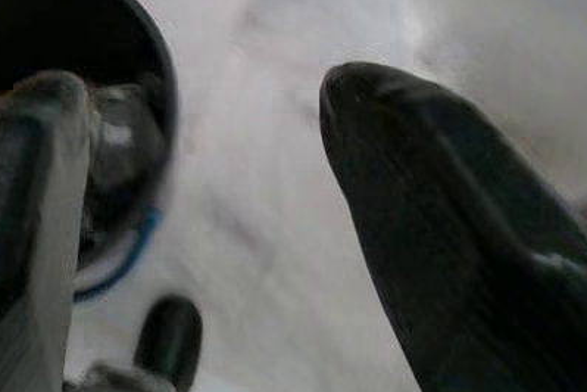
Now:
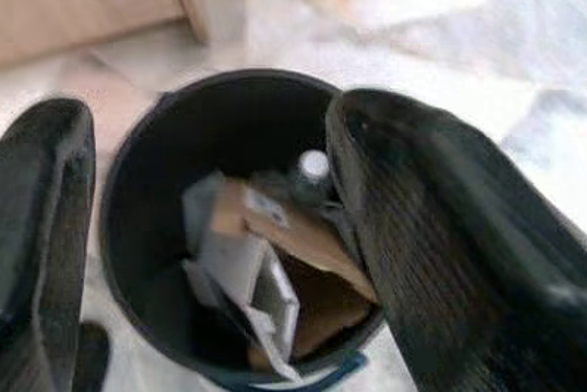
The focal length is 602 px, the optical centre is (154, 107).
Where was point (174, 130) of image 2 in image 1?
out of view
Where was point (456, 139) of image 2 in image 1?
on the gripper
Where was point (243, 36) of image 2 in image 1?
out of view
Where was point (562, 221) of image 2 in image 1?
on the gripper
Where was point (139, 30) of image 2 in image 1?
out of view
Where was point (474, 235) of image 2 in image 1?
on the gripper
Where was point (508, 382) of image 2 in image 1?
on the gripper
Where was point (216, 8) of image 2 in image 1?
out of view
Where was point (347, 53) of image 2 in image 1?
out of view
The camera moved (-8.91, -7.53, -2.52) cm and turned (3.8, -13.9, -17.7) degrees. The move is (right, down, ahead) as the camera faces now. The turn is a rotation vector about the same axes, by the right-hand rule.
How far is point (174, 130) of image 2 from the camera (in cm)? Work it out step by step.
In image 1: out of view, so can't triangulate
Depth ≈ 61.3 cm
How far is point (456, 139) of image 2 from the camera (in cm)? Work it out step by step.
In image 1: it moves with the camera, so can't triangulate
Depth ≈ 7.1 cm
